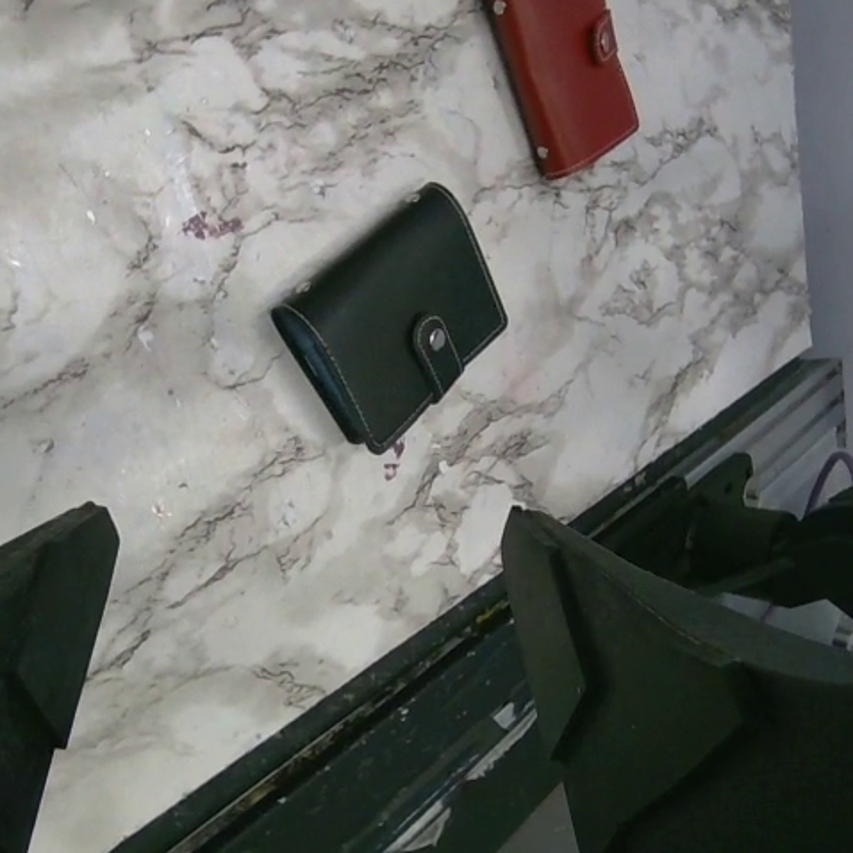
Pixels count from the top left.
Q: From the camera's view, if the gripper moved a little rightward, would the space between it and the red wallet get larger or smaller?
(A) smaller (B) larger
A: A
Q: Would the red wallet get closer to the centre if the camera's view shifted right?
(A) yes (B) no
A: A
